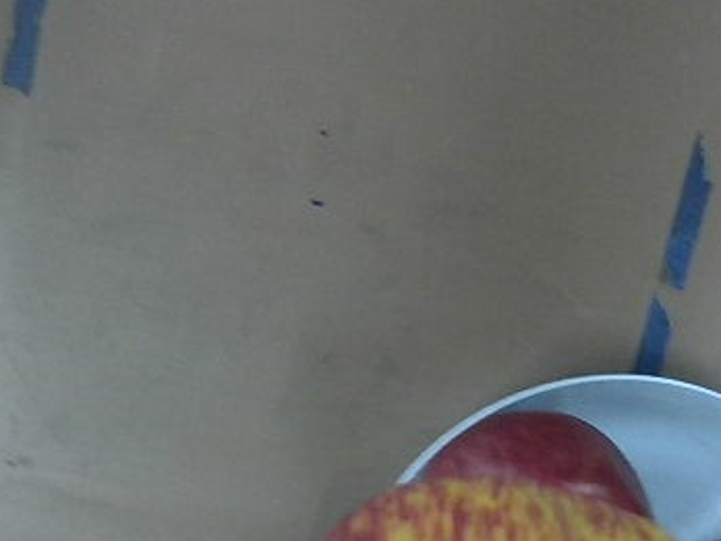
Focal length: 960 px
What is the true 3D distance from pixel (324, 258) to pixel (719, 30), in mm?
Around 157 mm.
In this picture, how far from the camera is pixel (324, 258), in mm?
Around 338 mm.
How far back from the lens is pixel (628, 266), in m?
Around 0.334 m.
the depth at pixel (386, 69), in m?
Around 0.333 m.
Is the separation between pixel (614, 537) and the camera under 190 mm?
Yes.
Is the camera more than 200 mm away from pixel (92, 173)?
Yes.
